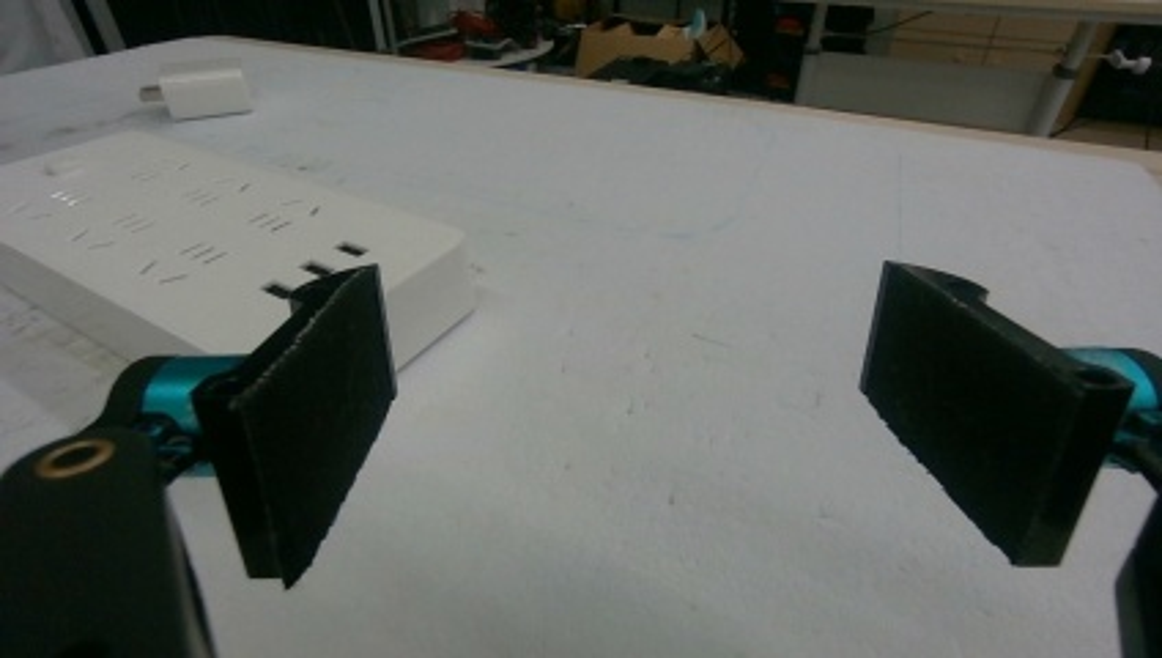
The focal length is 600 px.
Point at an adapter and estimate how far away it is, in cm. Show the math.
Location: (206, 91)
Edge pixels: (193, 65), (197, 117)
Apparent size = sqrt((197 - 193)**2 + (117 - 65)**2) = 52 px
Real size ~ 3.2 cm
Distance from the camera = focal length * real size / apparent size = 600 * 3.2 / 52 = 36.9 cm
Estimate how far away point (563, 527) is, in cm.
14.7
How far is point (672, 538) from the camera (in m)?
0.144
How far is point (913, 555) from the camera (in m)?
0.141
